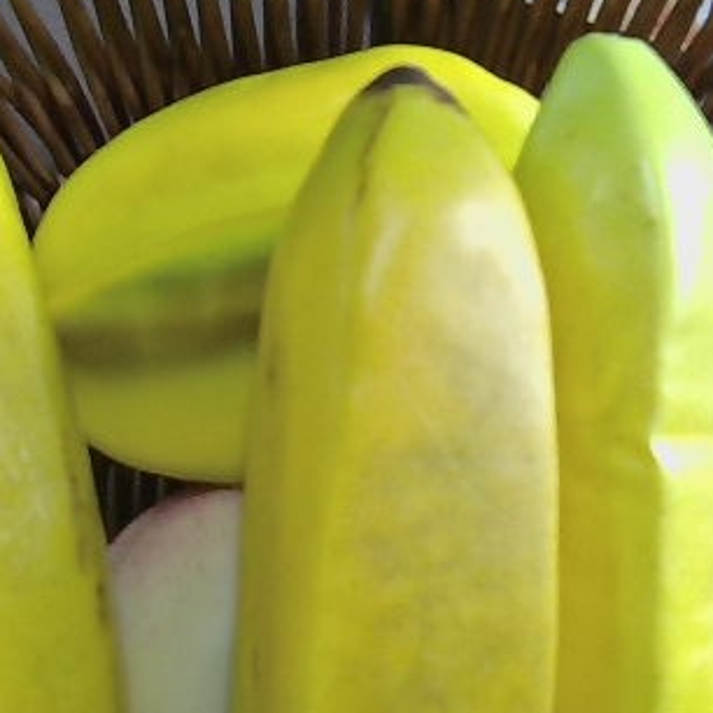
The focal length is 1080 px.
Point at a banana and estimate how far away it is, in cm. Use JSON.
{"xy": [397, 562], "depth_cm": 12.5}
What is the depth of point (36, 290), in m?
0.159
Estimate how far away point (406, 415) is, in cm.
12.4
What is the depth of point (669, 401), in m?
0.141
